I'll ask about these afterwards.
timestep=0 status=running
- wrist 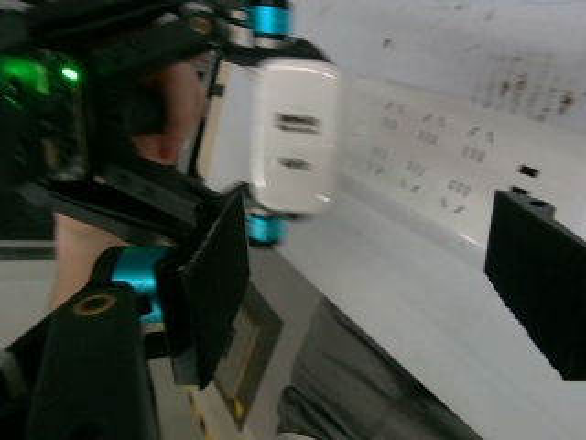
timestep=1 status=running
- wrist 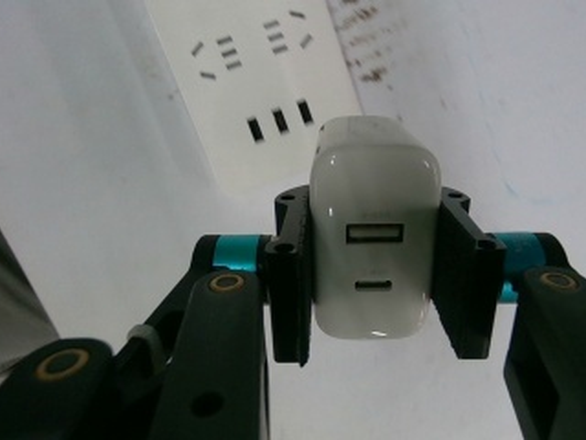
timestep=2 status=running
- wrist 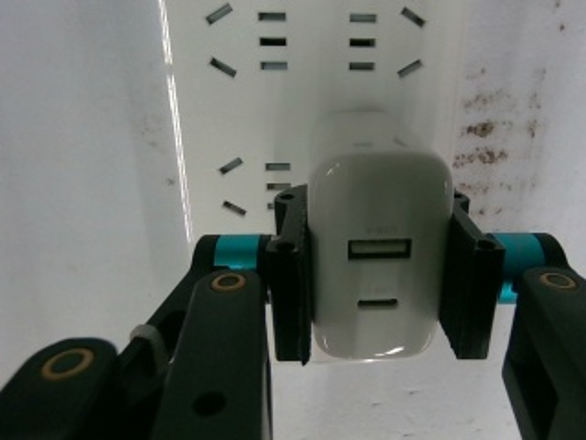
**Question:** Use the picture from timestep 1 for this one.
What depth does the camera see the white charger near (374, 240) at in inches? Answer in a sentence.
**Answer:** Along the camera's viewing axis, the white charger near (374, 240) is 3.8 inches out.

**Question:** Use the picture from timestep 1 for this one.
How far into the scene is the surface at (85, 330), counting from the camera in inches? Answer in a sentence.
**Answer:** Seen from the camera, the surface at (85, 330) lies at a depth of 10.2 inches.

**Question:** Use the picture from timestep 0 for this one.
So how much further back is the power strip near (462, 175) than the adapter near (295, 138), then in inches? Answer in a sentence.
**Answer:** The camera's distance to the power strip near (462, 175) is greater than its distance to the adapter near (295, 138) by 5.5 inches.

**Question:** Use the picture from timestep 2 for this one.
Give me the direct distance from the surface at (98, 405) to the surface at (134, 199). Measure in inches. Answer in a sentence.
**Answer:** The distance of the surface at (98, 405) from the surface at (134, 199) is about 4.5 inches.

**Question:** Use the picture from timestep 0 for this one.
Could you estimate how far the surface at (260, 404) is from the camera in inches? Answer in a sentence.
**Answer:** The surface at (260, 404) lies at roughly 58.4 inches from the camera.

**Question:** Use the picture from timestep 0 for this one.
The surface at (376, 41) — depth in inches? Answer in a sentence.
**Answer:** The surface at (376, 41) is at a depth of 15.0 inches.

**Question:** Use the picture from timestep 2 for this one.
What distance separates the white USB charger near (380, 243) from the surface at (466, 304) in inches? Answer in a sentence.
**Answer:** A straight line from the white USB charger near (380, 243) to the surface at (466, 304) would be 0.9 inches long.

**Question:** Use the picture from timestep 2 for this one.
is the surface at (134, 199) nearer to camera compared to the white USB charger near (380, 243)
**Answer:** no

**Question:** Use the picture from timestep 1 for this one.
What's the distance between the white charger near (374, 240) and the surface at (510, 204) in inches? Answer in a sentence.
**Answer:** In the real scene, the white charger near (374, 240) and the surface at (510, 204) are separated by 7.9 inches, point to point.

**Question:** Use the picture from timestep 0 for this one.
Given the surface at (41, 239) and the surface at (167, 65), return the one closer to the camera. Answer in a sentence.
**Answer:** Looking at the surface at (41, 239) and the surface at (167, 65), what sits nearer the lens is the surface at (167, 65).

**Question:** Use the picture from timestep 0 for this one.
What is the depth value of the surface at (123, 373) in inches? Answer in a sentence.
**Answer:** The surface at (123, 373) is at a depth of 2.1 inches.

